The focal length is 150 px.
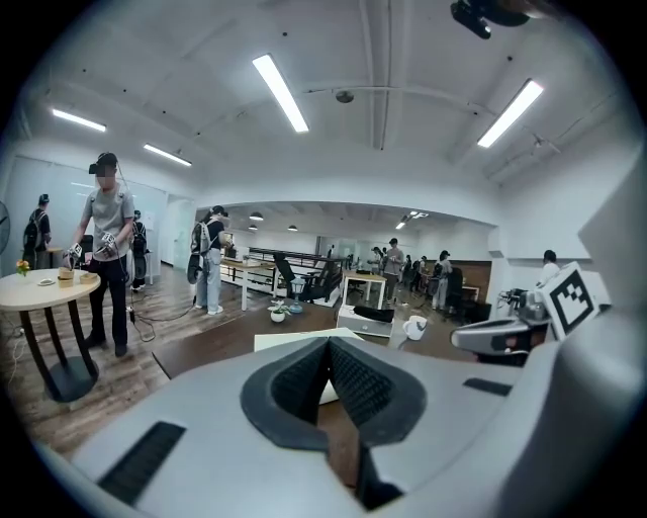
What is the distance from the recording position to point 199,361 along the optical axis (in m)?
0.306

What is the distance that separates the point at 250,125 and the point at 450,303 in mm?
5976

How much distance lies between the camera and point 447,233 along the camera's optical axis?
415.2 cm

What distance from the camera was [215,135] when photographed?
2632 mm

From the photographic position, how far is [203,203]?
3.895 meters

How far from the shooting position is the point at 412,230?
4558 millimetres

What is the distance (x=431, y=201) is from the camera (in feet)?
8.019

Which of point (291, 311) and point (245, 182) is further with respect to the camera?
point (245, 182)

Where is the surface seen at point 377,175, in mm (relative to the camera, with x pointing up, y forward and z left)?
(1661, 2691, -1017)

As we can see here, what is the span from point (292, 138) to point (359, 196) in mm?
2087

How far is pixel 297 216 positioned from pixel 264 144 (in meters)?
2.455

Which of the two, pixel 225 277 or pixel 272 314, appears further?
pixel 225 277

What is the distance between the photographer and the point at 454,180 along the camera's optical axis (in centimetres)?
230.3

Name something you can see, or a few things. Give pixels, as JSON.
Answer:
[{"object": "case", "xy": [283, 342]}]

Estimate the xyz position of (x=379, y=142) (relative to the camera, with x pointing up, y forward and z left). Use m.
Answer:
(2.315, 2.465, -1.055)

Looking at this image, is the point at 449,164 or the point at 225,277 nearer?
the point at 449,164

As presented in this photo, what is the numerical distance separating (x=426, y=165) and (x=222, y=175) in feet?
17.135

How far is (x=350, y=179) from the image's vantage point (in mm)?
2824
